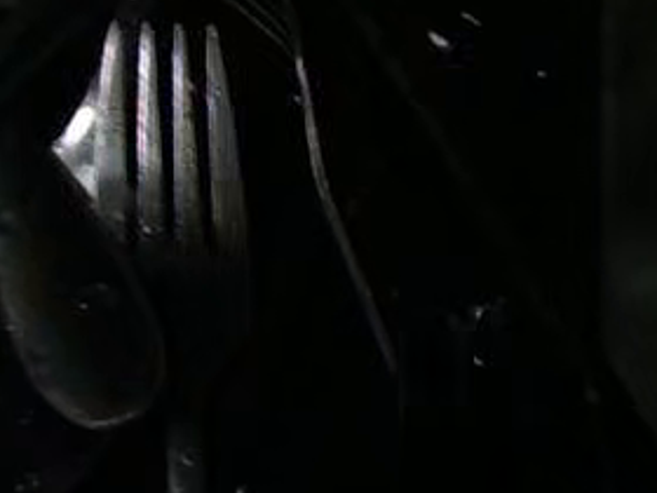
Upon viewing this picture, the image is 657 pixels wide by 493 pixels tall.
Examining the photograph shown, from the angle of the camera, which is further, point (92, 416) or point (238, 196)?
point (238, 196)

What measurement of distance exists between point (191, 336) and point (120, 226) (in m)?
0.022

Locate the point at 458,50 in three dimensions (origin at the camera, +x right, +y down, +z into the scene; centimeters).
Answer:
(2.8, -4.3, 20.5)

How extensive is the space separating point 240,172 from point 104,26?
1.41 inches

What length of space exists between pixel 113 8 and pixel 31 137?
0.097 feet

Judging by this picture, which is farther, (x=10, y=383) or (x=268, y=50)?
(x=268, y=50)

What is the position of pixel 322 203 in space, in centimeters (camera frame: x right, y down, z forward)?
(-0.1, -0.8, 16.2)

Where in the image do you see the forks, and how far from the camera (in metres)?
(172, 160), 0.158 metres

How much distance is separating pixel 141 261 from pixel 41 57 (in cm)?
4.2

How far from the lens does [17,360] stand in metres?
0.138

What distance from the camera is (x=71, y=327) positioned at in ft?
0.454

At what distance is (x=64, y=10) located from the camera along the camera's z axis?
168 mm

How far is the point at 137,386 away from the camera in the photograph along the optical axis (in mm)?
134

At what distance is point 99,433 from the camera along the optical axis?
13.4 centimetres

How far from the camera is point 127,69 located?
164 millimetres

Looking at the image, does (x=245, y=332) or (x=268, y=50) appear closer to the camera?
(x=245, y=332)

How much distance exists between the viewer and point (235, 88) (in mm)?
169

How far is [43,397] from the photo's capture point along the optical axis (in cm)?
13.5
